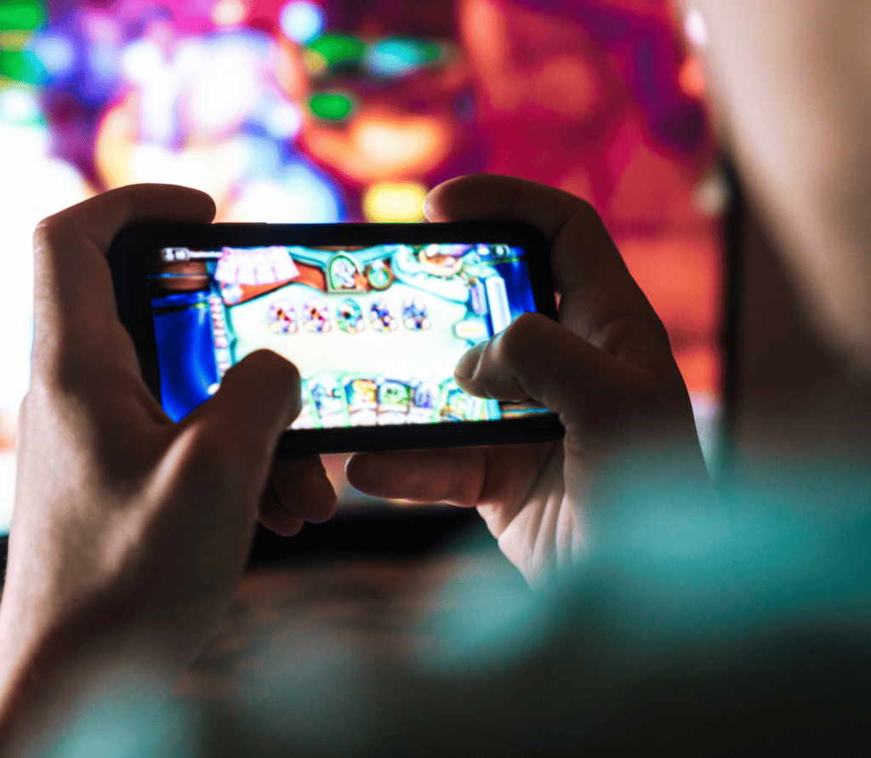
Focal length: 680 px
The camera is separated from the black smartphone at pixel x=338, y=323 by 222 millimeters.
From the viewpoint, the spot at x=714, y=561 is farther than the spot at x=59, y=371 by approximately 35 millimeters.
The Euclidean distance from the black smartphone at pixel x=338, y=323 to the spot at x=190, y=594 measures 103 millimeters.
